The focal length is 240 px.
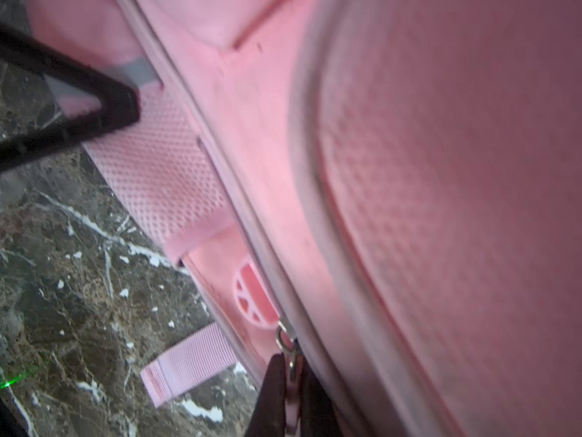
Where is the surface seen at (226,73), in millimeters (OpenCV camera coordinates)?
(-19, -39, 72)

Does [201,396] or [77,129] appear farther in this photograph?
[201,396]

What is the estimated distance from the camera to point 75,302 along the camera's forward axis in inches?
7.64

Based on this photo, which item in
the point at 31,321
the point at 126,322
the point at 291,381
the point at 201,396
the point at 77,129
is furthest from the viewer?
the point at 31,321

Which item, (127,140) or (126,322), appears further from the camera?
(126,322)

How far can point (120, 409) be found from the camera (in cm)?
17.8

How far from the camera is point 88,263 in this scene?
19.0cm

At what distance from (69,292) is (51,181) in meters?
0.09

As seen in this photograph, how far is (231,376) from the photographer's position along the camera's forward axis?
0.15m

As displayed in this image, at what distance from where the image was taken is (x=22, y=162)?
0.307 feet

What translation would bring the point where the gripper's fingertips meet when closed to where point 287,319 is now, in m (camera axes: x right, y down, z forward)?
(0.000, -0.018, -0.003)

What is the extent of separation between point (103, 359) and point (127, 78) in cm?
18.9

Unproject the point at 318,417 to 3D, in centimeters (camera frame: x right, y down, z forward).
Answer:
(0.7, 4.7, 6.0)

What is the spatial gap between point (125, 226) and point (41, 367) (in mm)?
149

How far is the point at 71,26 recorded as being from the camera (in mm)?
108

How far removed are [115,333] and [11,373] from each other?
0.14 metres

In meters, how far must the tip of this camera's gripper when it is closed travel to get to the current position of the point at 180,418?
0.12

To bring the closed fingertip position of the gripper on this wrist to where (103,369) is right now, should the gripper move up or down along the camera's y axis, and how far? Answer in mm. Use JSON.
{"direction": "down", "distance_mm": 55}

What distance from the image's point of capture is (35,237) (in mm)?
210

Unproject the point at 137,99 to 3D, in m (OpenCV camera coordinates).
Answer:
(-0.070, -0.050, 0.113)

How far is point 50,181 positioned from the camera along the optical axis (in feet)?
0.67

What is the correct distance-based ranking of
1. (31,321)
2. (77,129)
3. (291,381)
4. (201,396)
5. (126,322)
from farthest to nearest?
(31,321) → (126,322) → (201,396) → (77,129) → (291,381)

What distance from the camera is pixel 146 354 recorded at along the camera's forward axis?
171mm

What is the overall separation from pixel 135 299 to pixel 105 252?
4.3 centimetres

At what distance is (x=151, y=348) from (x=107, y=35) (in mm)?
173

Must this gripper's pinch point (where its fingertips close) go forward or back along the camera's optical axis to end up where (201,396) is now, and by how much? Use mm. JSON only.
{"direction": "forward", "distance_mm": 64}

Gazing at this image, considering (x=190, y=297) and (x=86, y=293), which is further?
(x=86, y=293)
